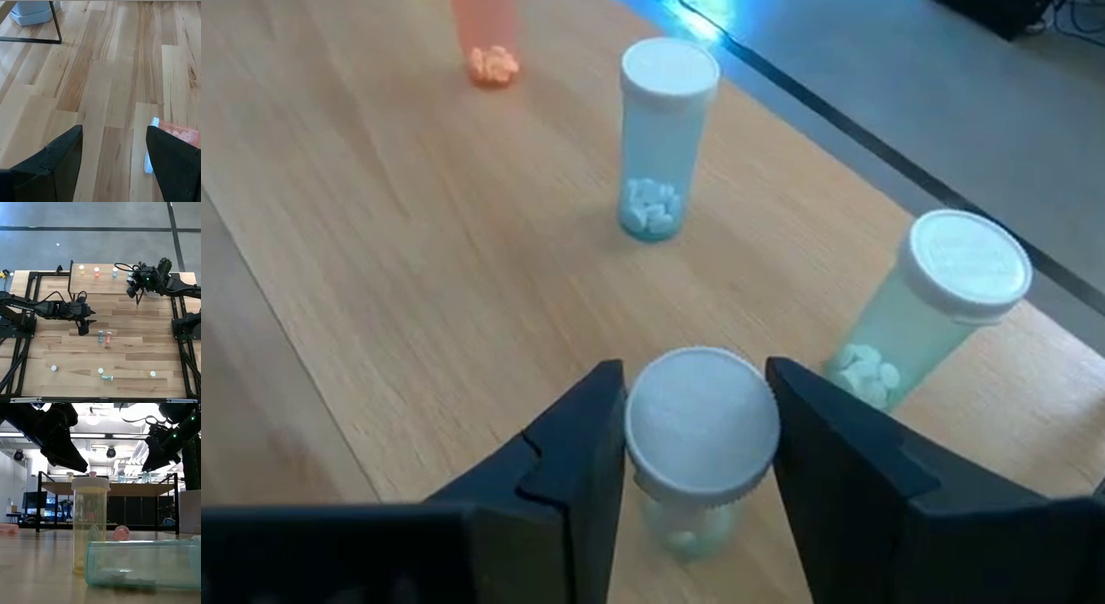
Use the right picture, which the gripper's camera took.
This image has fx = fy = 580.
**Please report the left/right offset of the green white-capped bottle at (691, 432) from the gripper.**
0.004m to the left

